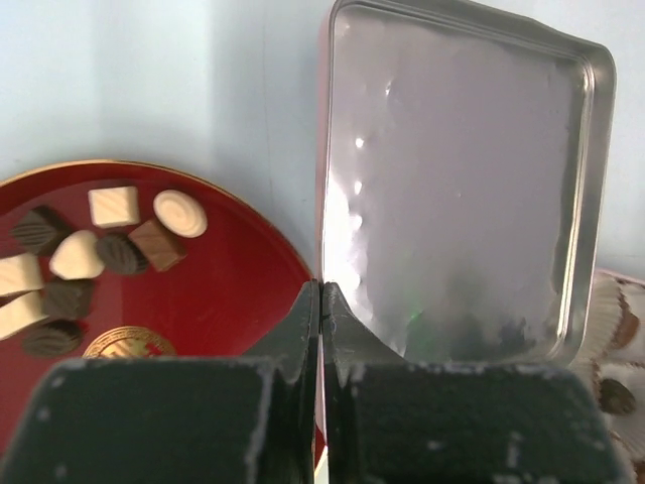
Give the depth of the gold emblem located at (127,346) relative to the camera. (Unit: centimeters) 28 centimeters.
If you measured straight from the gold emblem located at (127,346) to the spot at (223,263) with a ruler, what would you get, in centimeters? 9 centimeters.
Estimate how far from the lens the red plate located at (251,291) is. (Unit: centimeters) 29 centimeters.
The spot at (181,133) from the red plate located at (251,291), distance, in centimeters? 12 centimeters.
Camera distance of the spot at (238,327), in centimeters? 29 centimeters.
Checking: how far is the spot at (305,173) from the spot at (238,327), in centimeters? 12 centimeters.
I want to know how far the spot at (526,33) is from the camera. (Unit: centimeters) 22 centimeters.
Give an estimate of the distance between the spot at (526,33) and the spot at (30,268). (Unit: centimeters) 35 centimeters.
